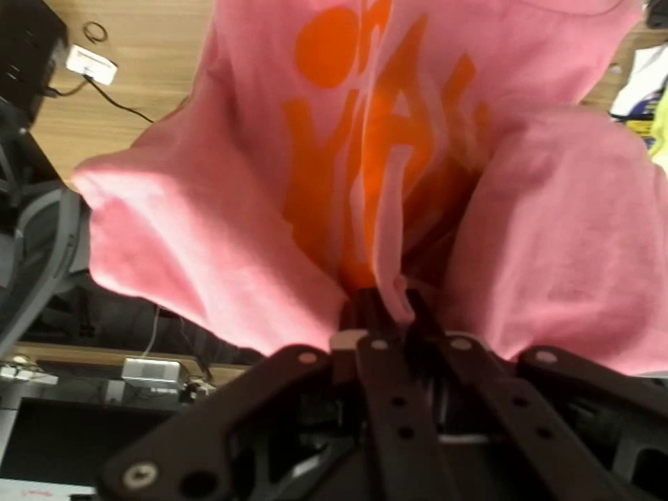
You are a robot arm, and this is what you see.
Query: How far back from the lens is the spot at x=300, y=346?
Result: That's 12.3 cm.
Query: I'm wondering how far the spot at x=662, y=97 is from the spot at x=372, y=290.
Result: Straight line: 77.1 cm.
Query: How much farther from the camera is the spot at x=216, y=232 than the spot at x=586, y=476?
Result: Estimated 7.5 cm.
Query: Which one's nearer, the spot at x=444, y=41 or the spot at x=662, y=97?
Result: The spot at x=444, y=41 sits closer.
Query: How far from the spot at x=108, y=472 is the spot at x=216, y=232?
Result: Best guess: 8.3 cm.
